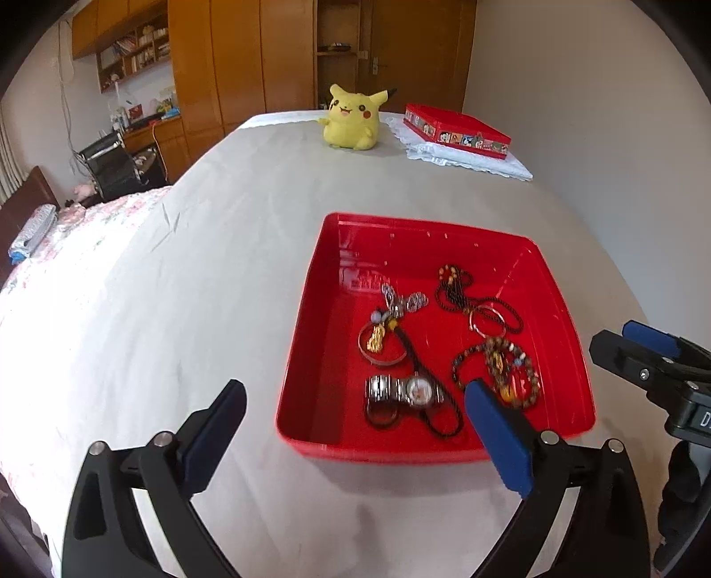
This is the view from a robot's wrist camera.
**Question:** Range to the yellow Pikachu plush at (x=354, y=118), in cm?
**Answer:** 48.3 centimeters.

**Question:** How much distance lies between the silver watch at (x=407, y=390) and the yellow Pikachu plush at (x=354, y=118), point to point, in cm?
**Answer:** 53.9 centimeters.

**Question:** If you measured from the camera, would the red lidded box at (x=455, y=131) or the red tray at (x=560, y=311) be closer?
**Answer:** The red tray.

**Question:** How far does the silver watch at (x=407, y=390) lie from the point of view of this shot, in cm?
**Answer:** 21.3 centimeters.

